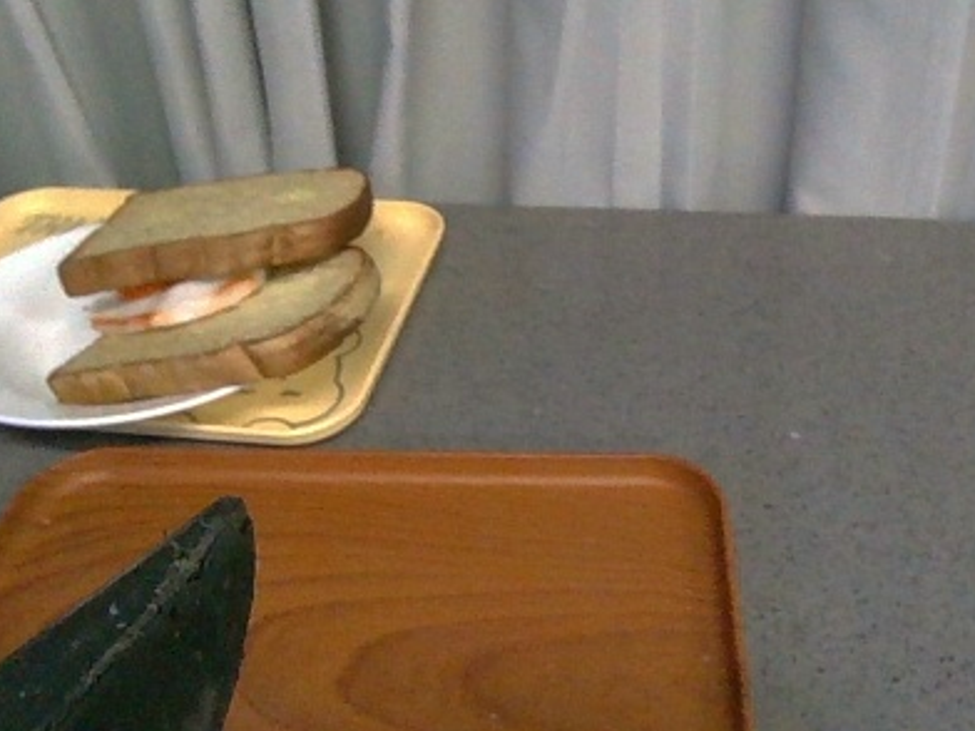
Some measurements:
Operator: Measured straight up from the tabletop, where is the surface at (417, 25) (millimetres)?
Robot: Its height is 122 millimeters.
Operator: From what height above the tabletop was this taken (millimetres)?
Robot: The camera is at 317 millimeters.
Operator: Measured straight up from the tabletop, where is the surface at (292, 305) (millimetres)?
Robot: It's 59 millimeters up.
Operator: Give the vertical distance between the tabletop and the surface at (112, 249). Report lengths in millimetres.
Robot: It's 72 millimeters up.
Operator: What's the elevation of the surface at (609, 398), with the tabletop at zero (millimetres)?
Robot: Its height is 0 millimeters.
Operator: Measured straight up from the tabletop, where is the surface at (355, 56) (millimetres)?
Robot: Its height is 99 millimeters.
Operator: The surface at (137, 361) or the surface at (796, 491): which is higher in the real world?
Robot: It's the surface at (137, 361).
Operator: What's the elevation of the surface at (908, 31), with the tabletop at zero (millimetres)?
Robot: Its height is 134 millimeters.
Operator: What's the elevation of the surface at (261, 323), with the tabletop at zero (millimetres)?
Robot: Its height is 56 millimeters.
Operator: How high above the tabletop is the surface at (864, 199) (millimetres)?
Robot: Its height is 17 millimeters.
